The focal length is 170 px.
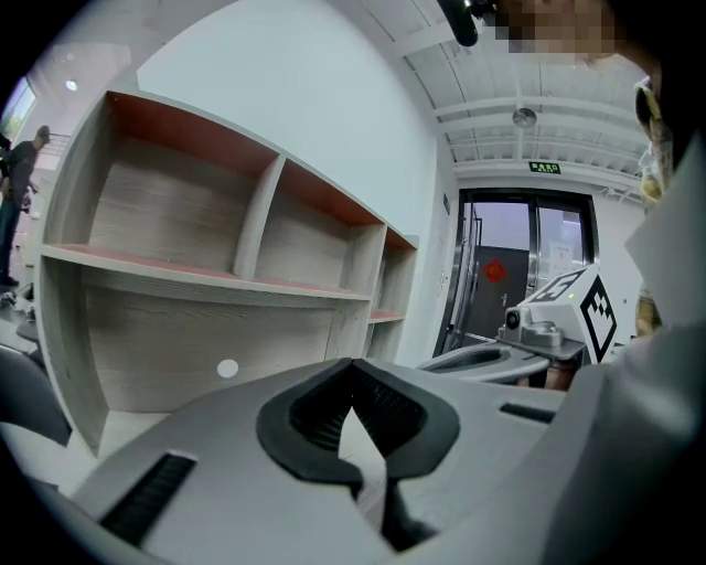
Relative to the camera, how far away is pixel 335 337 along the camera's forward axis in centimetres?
52.5

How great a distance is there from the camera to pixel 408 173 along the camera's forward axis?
2.529ft

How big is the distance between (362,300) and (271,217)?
0.317 m

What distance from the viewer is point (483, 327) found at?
2300mm

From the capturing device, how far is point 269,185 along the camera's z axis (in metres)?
0.224

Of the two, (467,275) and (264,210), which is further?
(467,275)

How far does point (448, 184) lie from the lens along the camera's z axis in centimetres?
150.2

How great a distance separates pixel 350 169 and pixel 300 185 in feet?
0.786

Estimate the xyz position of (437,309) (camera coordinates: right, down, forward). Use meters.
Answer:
(0.963, 0.324, 1.754)

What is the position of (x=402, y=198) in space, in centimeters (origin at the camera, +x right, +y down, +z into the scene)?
(24.2, -40.6, 74.5)

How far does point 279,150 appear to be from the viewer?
0.738ft

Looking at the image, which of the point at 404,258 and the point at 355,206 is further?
the point at 404,258

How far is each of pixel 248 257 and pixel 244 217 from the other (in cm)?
13.4

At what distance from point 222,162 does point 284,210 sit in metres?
0.164

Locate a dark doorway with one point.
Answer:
[514, 266]

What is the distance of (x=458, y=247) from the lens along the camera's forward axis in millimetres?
1991

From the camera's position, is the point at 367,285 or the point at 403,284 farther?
the point at 403,284

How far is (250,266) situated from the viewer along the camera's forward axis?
220 mm
